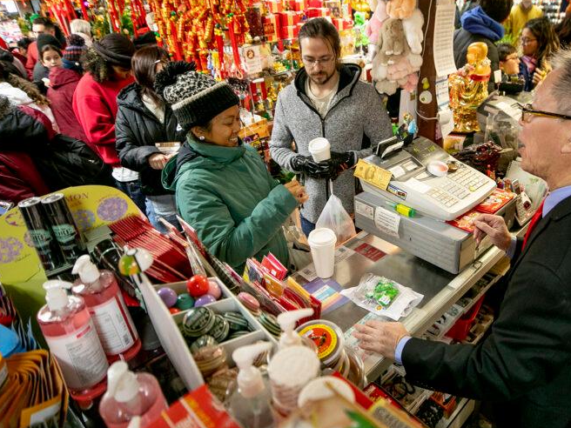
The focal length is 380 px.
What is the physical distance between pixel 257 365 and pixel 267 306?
0.92 ft

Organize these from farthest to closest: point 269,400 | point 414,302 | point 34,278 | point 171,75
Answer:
point 171,75 > point 414,302 > point 34,278 > point 269,400

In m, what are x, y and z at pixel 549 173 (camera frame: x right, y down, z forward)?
(0.80, -0.12, 1.06)

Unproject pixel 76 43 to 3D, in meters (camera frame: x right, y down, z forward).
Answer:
(-2.58, -2.16, 5.10)

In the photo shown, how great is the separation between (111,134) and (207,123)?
74.9 inches

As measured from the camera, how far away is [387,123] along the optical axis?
229 centimetres

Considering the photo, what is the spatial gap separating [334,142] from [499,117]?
1097mm

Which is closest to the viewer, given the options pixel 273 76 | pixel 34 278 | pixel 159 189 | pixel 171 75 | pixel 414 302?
pixel 34 278

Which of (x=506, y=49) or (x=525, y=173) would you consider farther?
(x=506, y=49)

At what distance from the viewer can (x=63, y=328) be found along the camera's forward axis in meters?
0.84

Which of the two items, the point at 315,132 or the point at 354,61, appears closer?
the point at 315,132

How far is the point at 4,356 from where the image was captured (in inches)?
34.7

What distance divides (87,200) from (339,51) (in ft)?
5.62

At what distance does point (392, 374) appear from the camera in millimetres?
1653

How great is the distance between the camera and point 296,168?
2.28 metres

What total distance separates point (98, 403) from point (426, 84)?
86.3 inches

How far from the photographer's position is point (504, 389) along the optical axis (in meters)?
1.02

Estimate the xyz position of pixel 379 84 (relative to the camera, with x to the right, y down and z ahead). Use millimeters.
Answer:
(601, -825, 2339)

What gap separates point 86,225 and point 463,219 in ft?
4.38

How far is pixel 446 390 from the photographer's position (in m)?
1.14

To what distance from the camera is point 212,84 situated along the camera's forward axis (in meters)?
1.68

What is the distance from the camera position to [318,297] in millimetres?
1553

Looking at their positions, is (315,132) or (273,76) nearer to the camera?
(315,132)
